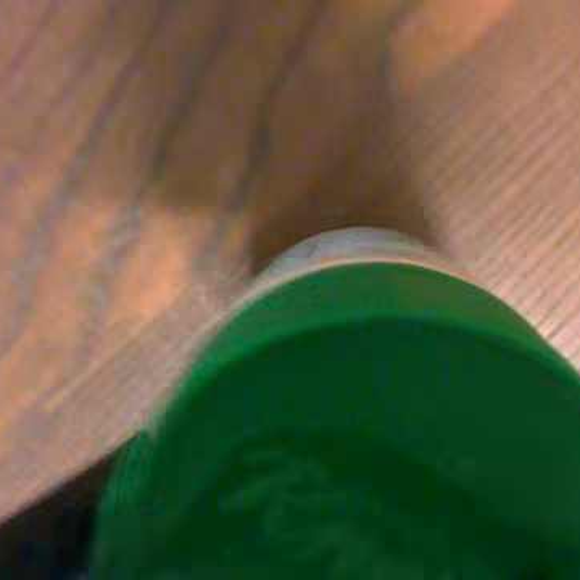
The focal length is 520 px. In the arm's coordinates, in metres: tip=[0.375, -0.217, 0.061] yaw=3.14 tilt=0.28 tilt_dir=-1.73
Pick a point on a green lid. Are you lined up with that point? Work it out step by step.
Green lid: at (331, 443)
Spot straight below the gripper: (358, 365)
Gap right in the picture ≈ -0.005 m
Gap up in the picture ≈ 0.018 m (measured in the arm's xy plane; from this camera angle, the point appears below the landing spot)
Picture right, in the arm's axes = (cos(yaw), sin(yaw)) = (cos(3.14), sin(3.14)) = (-1.000, 0.002)
Picture up, in the arm's axes = (-sin(yaw), cos(yaw)) = (-0.002, -1.000)
Move = gap right * picture right + gap up * picture up = -0.005 * (-1.000, 0.002) + 0.018 * (-0.002, -1.000) = (0.005, -0.018) m
Target = tip + move = (0.375, -0.217) + (0.005, -0.018) = (0.380, -0.235) m
Distance to move = sqrt(0.005^2 + (-0.018)^2) = 0.019 m
Lined up (within 0.02 m)? 0.019 < 0.02, so yes
